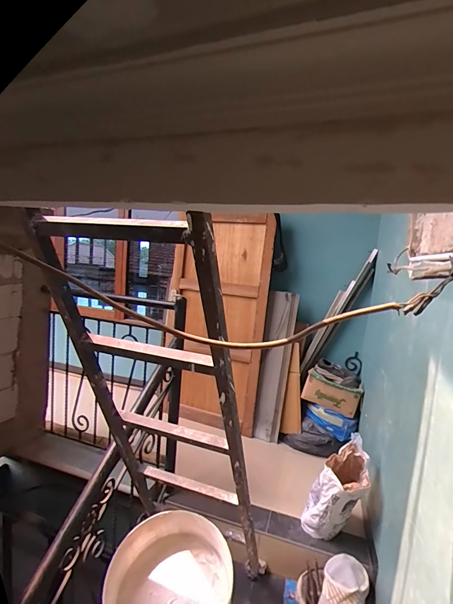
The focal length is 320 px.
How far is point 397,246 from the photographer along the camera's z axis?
2231mm

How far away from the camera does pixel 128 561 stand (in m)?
0.51

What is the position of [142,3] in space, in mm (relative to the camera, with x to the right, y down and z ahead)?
(-63, -224, 237)

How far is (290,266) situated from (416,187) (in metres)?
2.29

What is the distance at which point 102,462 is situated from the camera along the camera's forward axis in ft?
4.02

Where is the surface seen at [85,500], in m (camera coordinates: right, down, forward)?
(-0.513, 0.720, 1.151)

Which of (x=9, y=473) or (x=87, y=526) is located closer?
(x=87, y=526)

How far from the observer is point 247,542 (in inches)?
53.93

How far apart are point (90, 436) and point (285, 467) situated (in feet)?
4.57

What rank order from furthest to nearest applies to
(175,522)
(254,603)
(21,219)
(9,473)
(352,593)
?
1. (9,473)
2. (254,603)
3. (352,593)
4. (21,219)
5. (175,522)

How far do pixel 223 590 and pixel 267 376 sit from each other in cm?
203.5

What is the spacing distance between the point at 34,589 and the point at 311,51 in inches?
56.98

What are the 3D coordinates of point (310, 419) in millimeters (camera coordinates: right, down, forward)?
(624, 869, 2343)

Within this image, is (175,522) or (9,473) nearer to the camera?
(175,522)

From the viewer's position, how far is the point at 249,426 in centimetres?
247.9

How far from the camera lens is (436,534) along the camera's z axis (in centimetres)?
82.1

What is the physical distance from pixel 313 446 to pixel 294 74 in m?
2.46

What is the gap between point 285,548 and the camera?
156.9cm

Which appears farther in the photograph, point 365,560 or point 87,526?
point 365,560

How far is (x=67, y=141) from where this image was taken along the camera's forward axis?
35.9cm

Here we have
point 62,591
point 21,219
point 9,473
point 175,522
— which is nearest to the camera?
point 175,522

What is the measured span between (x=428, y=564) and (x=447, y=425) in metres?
0.38

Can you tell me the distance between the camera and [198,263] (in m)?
0.62
